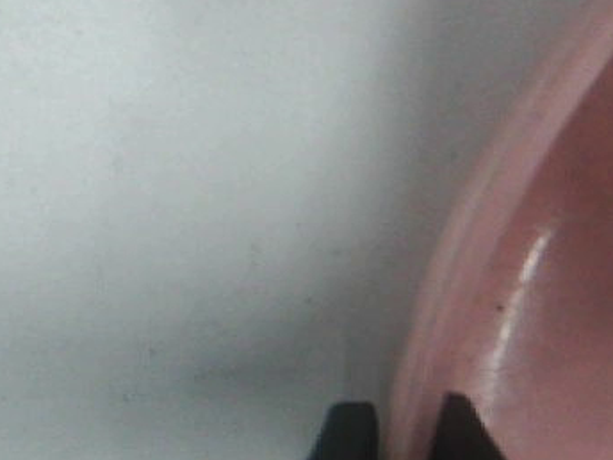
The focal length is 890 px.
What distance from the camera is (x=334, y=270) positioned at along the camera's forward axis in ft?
0.401

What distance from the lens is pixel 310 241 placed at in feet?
0.396

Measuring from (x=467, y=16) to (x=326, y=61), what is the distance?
19 mm

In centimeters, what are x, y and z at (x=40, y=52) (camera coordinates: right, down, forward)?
(-3.2, -2.1, 11.2)

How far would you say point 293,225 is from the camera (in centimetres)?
12.0

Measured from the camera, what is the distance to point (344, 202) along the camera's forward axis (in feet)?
0.389

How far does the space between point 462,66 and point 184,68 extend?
36mm

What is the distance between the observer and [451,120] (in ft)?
0.380

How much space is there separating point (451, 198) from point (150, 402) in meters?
0.050

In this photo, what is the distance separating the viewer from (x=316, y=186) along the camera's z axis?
0.388ft

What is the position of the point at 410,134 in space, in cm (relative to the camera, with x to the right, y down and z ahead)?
(1.4, -1.3, 11.6)

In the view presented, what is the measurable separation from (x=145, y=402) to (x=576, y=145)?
67 mm

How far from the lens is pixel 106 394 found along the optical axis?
0.124 meters

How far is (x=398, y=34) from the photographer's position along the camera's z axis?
0.113 meters

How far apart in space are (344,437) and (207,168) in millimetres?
39

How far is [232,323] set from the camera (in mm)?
123

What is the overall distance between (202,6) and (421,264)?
0.044 metres

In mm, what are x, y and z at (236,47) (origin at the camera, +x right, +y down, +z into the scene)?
(-9, -23, 113)
